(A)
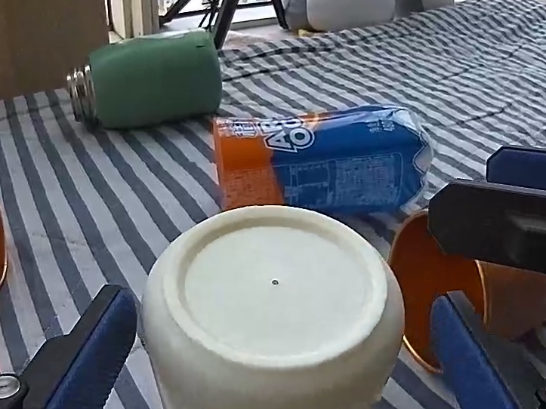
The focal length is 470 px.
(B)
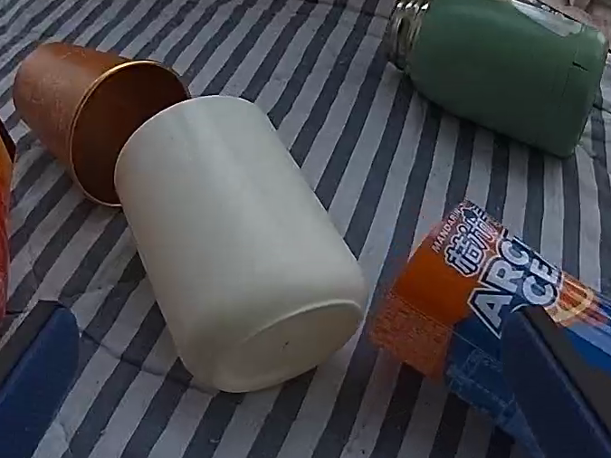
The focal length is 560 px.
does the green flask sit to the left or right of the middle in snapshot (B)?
Right.
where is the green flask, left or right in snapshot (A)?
Left.
